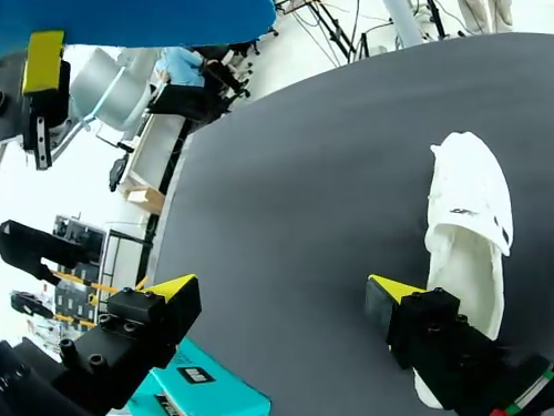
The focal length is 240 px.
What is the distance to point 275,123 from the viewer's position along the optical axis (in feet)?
1.736

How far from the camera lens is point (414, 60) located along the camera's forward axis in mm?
319

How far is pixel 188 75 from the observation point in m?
1.751

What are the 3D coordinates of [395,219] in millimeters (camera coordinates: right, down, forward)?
(158, 17, 287)

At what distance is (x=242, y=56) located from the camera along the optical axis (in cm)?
296.6

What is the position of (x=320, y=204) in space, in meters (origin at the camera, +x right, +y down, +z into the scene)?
(0.071, -0.005, 0.376)

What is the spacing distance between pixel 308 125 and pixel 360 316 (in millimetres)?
363

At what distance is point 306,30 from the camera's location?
1972mm

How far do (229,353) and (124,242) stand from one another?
2833 mm

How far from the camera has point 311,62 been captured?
1.831 m

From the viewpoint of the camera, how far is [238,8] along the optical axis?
0.093m

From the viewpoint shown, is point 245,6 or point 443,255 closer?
point 245,6

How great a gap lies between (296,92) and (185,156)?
53.0 cm

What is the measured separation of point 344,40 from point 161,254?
148.2 cm

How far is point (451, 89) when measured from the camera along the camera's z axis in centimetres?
26.2

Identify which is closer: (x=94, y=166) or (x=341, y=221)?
(x=341, y=221)

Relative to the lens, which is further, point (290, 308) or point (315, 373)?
point (290, 308)
